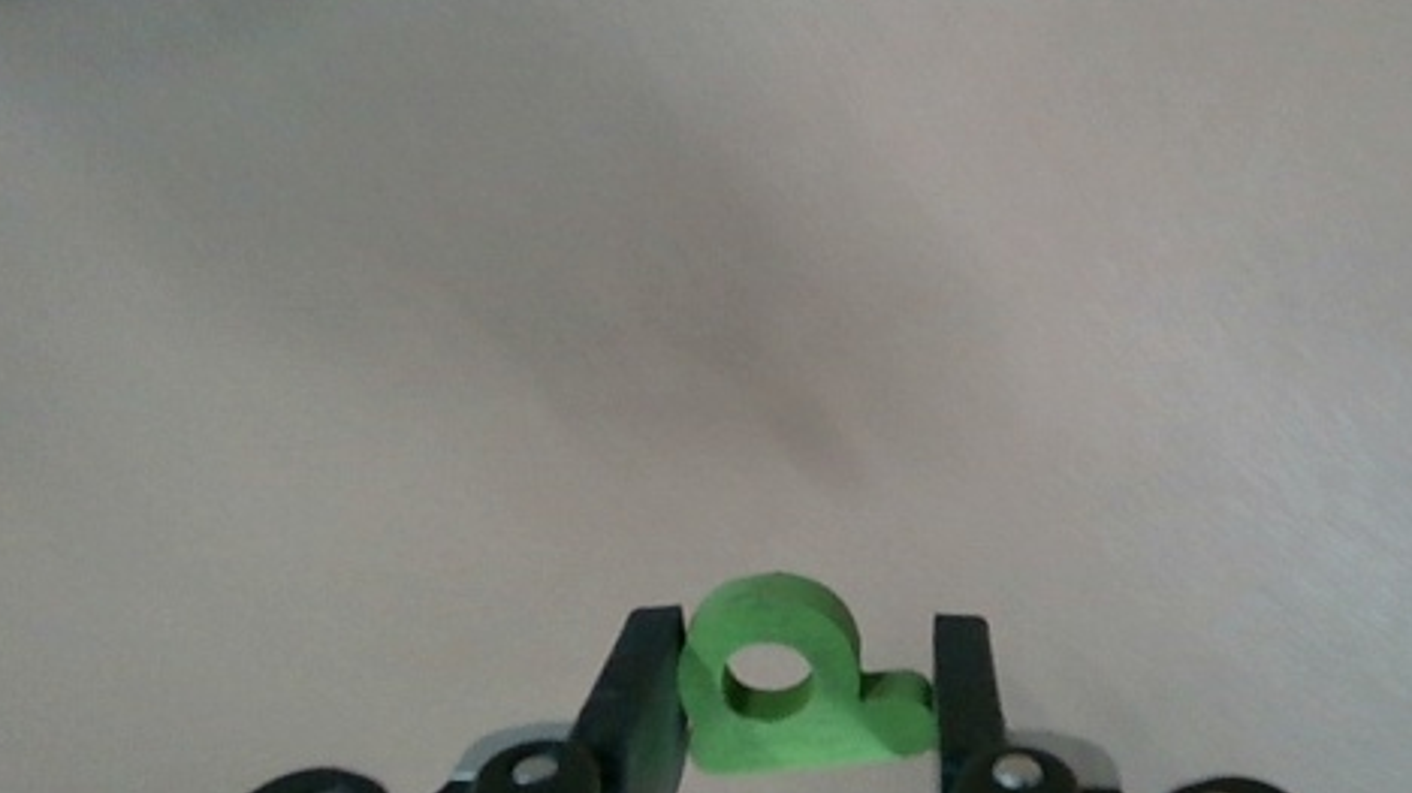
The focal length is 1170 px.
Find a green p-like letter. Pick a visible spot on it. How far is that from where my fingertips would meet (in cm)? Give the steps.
Where the fingertips would meet: pixel (805, 723), depth ≈ 16.4 cm
Green p-like letter: pixel (840, 719), depth ≈ 14.7 cm
Ahead = object depth - fingertip depth = 14.7 - 16.4 = -1.7 cm
Right of the fingertips ≈ 0.6 cm
Down from the fingertips ≈ -0.7 cm
Distance = sqrt(ahead^2 + right^2 + down^2) = sqrt((-1.7)^2 + 0.6^2 + (-0.7)^2) = 1.9 cm
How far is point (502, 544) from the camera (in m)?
0.23
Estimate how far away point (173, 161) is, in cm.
22.6
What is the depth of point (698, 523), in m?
0.23
